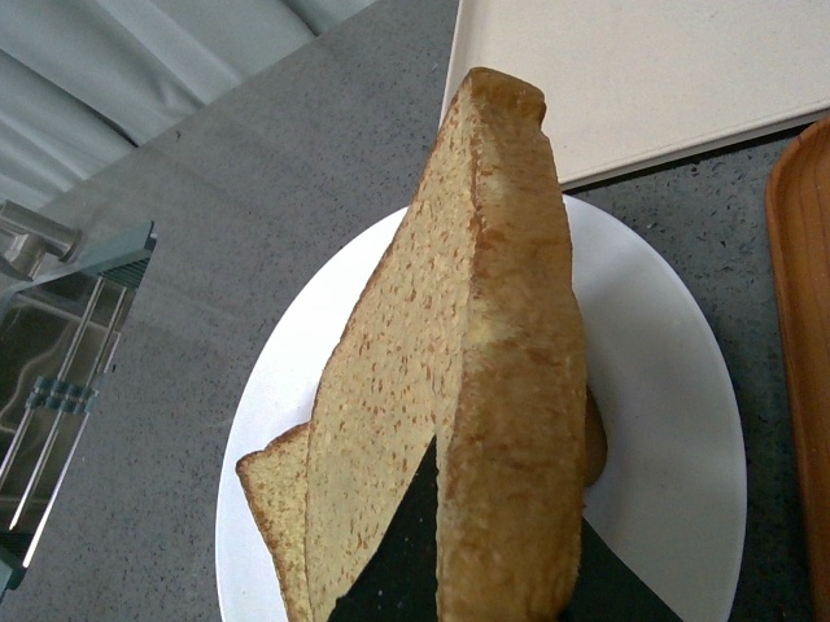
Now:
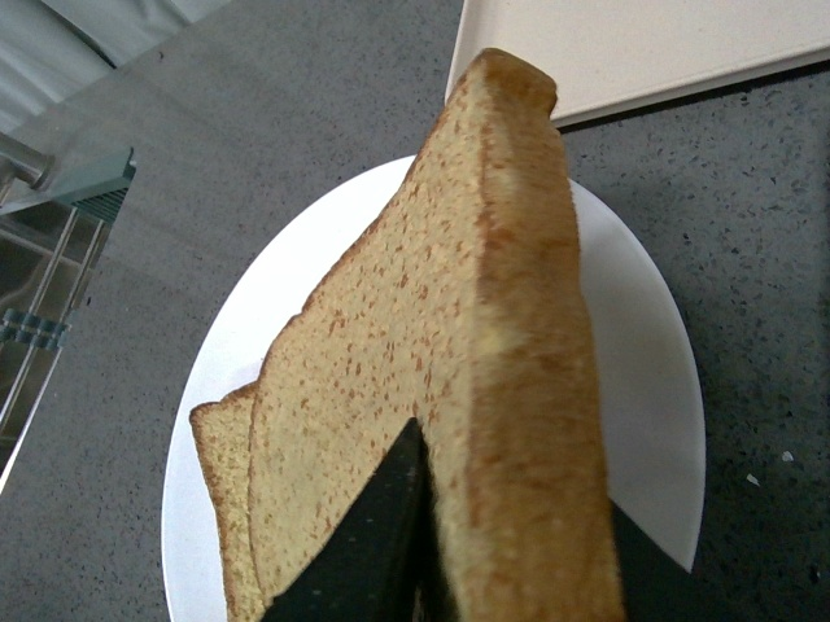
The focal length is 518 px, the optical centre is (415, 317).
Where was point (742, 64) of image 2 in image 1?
[687, 141]
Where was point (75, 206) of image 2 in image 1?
[101, 276]
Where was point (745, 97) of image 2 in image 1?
[694, 169]
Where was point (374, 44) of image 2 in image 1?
[368, 123]
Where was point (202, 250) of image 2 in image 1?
[218, 317]
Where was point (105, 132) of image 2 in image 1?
[128, 207]
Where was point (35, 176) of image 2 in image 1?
[64, 250]
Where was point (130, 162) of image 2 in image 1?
[150, 235]
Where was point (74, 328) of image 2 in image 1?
[100, 394]
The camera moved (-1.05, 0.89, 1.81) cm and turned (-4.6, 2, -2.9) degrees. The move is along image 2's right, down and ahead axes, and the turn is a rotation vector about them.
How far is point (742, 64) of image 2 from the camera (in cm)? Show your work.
In image 1: (687, 141)
Lens distortion: small
Corrected for the turn = (687, 141) rotated by (4.6, -2, 2.9) degrees = (682, 111)
Parallax in x = 682 - 742 = -60 px
Pixels from centre = 682 - 415 = 267 px
Depth = (focal length * move right - pixels from centre * move ahead) / parallax = (518 * (-1.05) - 267 * 1.81) / (-60) = (-543.9 - 483.27) / (-60) = -1027.17 / (-60) = 17.1 cm
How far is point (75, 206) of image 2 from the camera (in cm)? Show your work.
In image 1: (101, 276)
Lens distortion: small
Corrected for the turn = (101, 276) rotated by (4.6, -2, 2.9) degrees = (76, 215)
Parallax in y = 215 - 206 = 9 px, too small to triangulate
Estimated depth ≈ 59.9 cm
